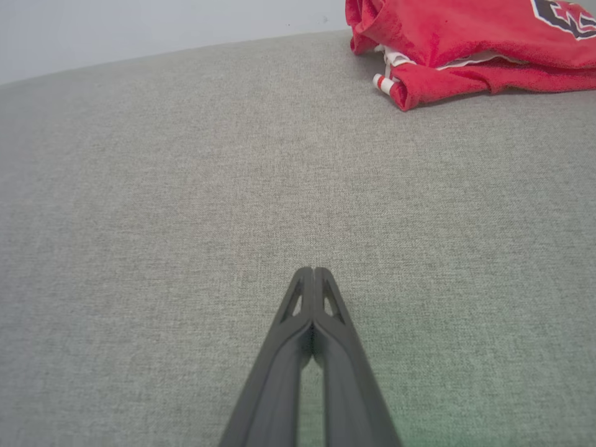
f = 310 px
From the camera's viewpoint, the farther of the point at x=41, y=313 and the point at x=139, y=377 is the point at x=41, y=313.
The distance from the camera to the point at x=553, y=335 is 4.7 inches.
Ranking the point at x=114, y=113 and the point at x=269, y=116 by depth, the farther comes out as the point at x=114, y=113.
